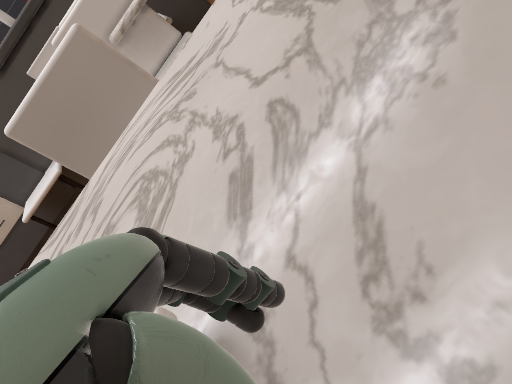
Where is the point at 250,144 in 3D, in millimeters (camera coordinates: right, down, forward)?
(-6, -51, 475)

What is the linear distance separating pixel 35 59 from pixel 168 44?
131.9cm

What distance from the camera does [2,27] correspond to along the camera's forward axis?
3.33 meters

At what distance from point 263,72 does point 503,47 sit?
300mm

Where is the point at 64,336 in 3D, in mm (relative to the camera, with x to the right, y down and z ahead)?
(-29, 22, 67)

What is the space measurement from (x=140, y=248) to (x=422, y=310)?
0.613 feet

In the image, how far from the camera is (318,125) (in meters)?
0.40

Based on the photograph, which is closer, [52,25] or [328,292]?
[328,292]

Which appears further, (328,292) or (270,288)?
(328,292)

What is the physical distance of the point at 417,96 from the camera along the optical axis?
0.32 metres

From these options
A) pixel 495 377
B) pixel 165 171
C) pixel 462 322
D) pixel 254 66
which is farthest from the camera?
pixel 165 171

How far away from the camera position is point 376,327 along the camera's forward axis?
0.839ft

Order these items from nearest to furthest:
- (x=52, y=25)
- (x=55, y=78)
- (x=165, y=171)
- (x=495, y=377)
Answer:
(x=495, y=377) → (x=165, y=171) → (x=55, y=78) → (x=52, y=25)

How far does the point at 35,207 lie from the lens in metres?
3.00

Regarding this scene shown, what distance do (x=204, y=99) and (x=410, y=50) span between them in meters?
0.35

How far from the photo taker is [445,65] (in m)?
0.32

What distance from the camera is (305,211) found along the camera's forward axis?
353 millimetres

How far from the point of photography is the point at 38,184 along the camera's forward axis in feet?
10.52

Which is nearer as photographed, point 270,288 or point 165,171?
point 270,288

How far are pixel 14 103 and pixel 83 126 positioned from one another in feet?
6.53

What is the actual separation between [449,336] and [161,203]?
0.42 m

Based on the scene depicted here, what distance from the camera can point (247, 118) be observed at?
20.11 inches

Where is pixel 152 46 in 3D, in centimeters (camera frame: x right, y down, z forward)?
(-49.3, -69.2, 210.1)
